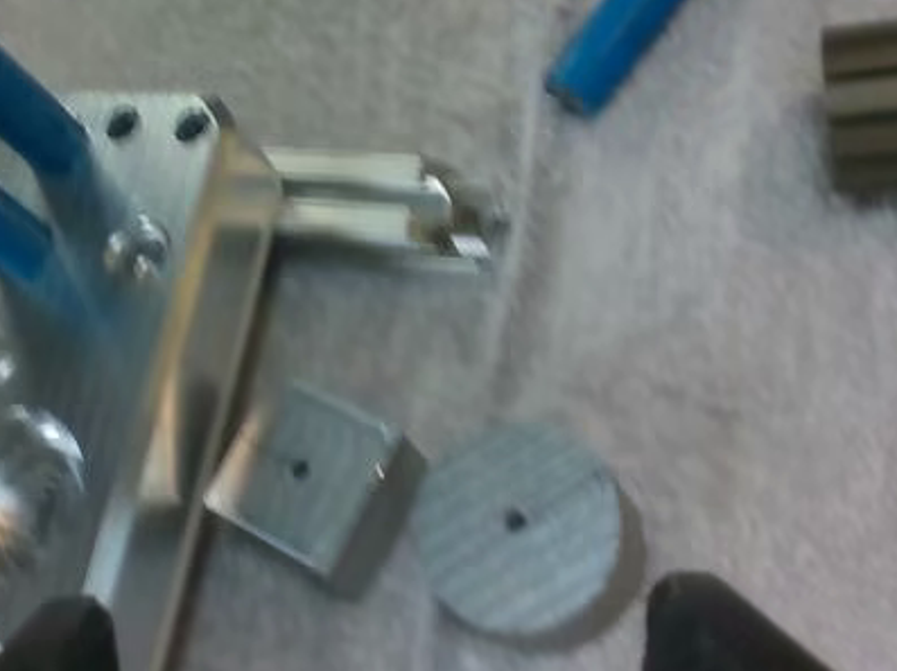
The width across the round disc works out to 49 millimeters.
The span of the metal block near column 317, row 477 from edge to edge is 48 millimeters.
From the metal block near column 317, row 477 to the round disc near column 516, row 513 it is 51 millimeters.
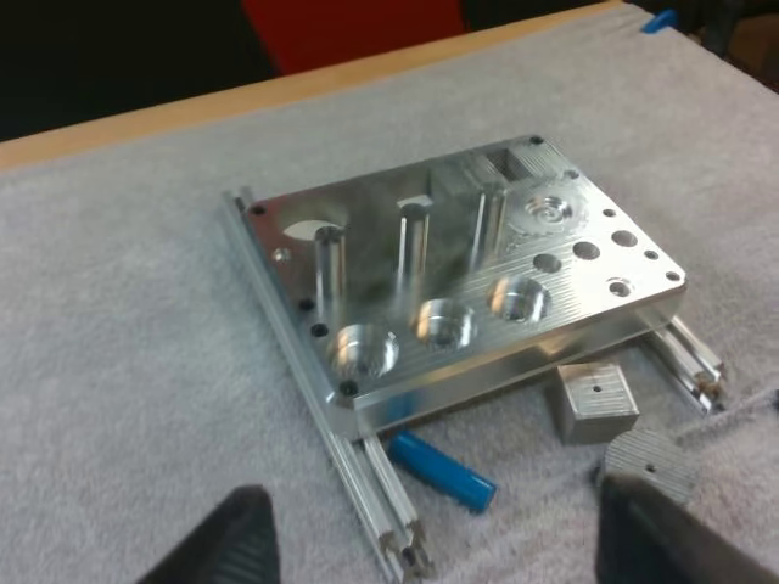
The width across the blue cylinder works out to 18 millimeters.
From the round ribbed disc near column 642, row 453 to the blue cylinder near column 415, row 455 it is 127 millimeters.
